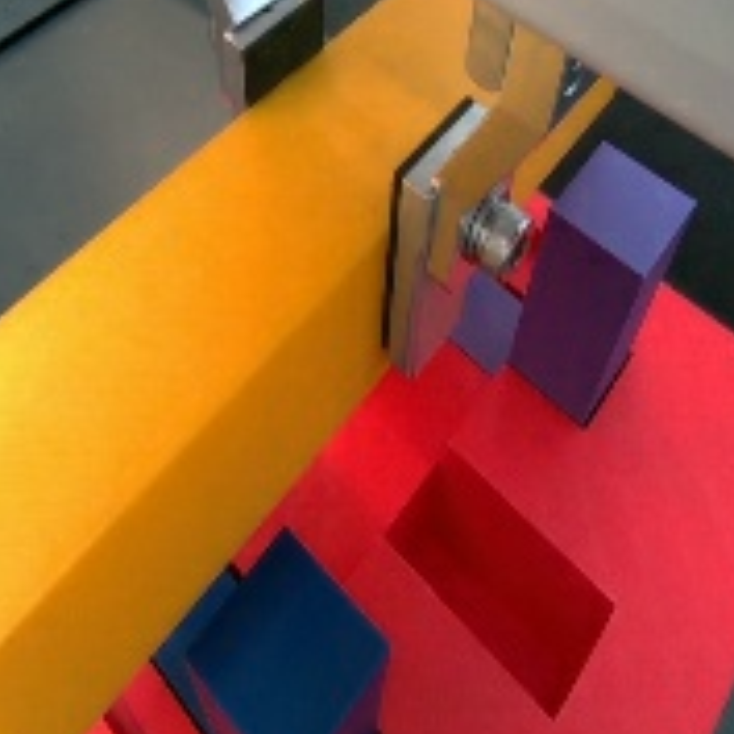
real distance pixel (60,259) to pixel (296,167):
9.6 inches.
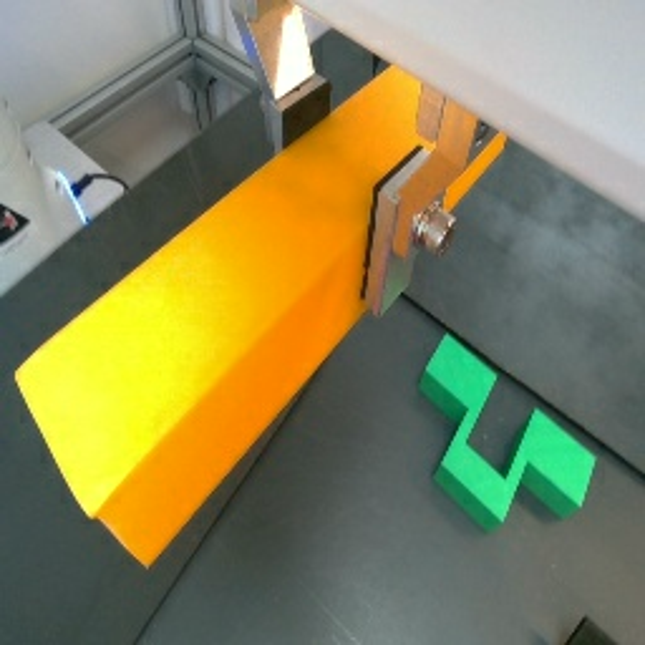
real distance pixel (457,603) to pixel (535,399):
7.4 inches.
